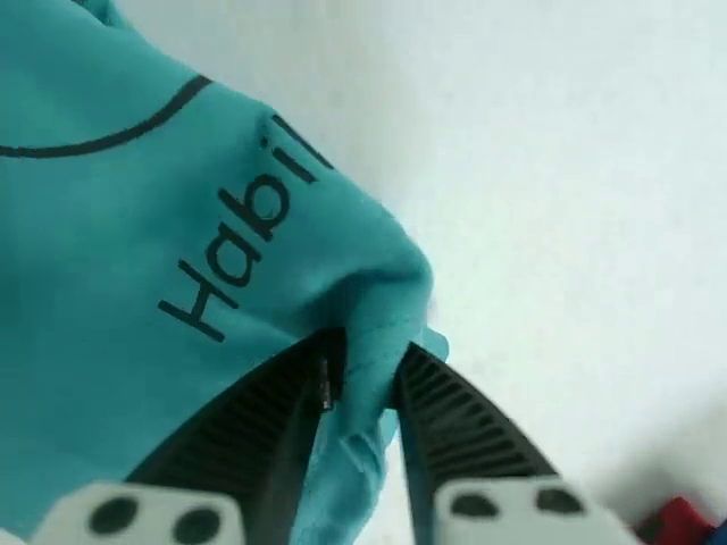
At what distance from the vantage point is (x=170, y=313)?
142 mm

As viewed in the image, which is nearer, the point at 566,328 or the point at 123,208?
the point at 123,208

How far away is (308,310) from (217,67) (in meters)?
0.071

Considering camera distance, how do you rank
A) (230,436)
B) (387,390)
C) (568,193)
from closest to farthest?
(230,436) → (387,390) → (568,193)

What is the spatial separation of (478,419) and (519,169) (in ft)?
0.276

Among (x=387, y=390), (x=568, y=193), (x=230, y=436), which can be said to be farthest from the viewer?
(x=568, y=193)

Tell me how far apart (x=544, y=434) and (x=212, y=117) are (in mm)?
145

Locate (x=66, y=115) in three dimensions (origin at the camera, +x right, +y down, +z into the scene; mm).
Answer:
(-74, -38, 123)

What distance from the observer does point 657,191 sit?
0.158 meters

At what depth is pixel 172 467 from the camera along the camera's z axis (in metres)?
0.085

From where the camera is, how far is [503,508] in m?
0.073

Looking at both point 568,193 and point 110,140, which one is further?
point 568,193

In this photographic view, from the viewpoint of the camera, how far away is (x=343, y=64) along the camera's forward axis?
0.143 metres

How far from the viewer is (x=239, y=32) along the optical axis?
0.139 metres

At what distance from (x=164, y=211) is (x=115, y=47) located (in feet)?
0.130

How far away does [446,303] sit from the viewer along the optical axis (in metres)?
0.163

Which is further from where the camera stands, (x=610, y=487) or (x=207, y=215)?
(x=610, y=487)

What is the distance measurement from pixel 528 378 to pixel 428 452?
9.2 centimetres

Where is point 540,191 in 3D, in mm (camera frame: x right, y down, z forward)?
(50, -25, 156)

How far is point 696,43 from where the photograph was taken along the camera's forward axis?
0.148 metres

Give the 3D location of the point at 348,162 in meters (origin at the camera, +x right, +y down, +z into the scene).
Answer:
(-0.008, -0.032, 0.150)

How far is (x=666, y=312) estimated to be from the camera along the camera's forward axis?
0.553 ft
